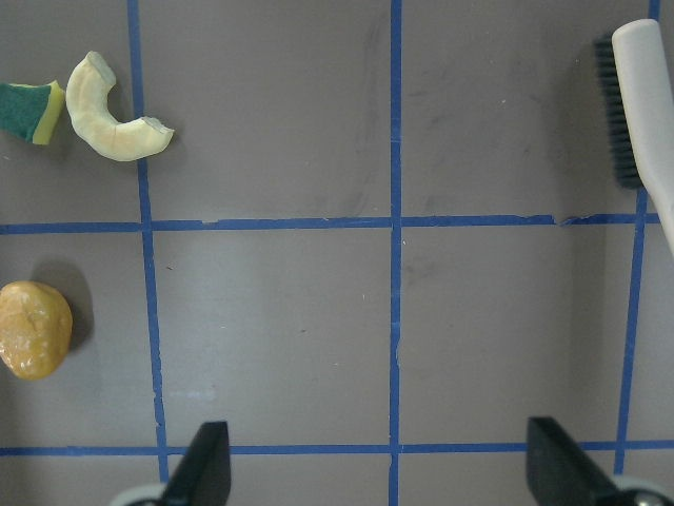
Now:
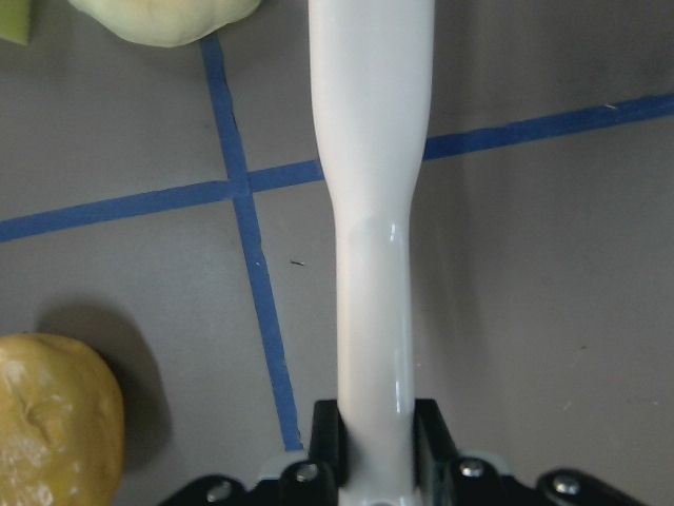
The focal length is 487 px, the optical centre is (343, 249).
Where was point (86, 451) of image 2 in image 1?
[51, 339]
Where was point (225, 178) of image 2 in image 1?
[139, 222]
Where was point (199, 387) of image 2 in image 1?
[112, 321]
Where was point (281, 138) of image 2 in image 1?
[169, 208]
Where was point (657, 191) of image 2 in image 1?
[344, 262]
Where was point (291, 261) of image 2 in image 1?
[167, 267]
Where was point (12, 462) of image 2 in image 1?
[17, 337]
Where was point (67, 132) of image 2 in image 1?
[66, 187]
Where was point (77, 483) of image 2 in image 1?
[44, 351]
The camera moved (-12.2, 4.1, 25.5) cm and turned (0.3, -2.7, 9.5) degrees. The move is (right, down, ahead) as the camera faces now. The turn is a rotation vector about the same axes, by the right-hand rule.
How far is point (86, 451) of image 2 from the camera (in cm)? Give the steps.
Match in image 1: (51, 339)
Lens distortion: small
With the camera's turn undone = (51, 339) rotated by (-0.3, 2.7, -9.5) degrees = (99, 383)
Shift in y = 383 - 451 = -68 px
Pixels from centre = 383 - 249 = 134 px
Depth = (focal length × move down - pixels from centre × move ahead) / shift = (487 × 4.1 - 134 × 25.5) / (-68) = (1996.7 - 3417) / (-68) = -1420.3 / (-68) = 20.9 cm
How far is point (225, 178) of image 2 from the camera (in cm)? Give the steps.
Match in image 1: (139, 222)
Lens distortion: small
With the camera's turn undone = (139, 222) rotated by (-0.3, 2.7, -9.5) degrees = (164, 257)
Shift in y = 257 - 178 = 79 px
Pixels from centre = 257 - 249 = 8 px
Depth = (focal length × move down - pixels from centre × move ahead) / shift = (487 × 4.1 - 8 × 25.5) / 79 = (1996.7 - 204) / 79 = 1792.7 / 79 = 22.7 cm
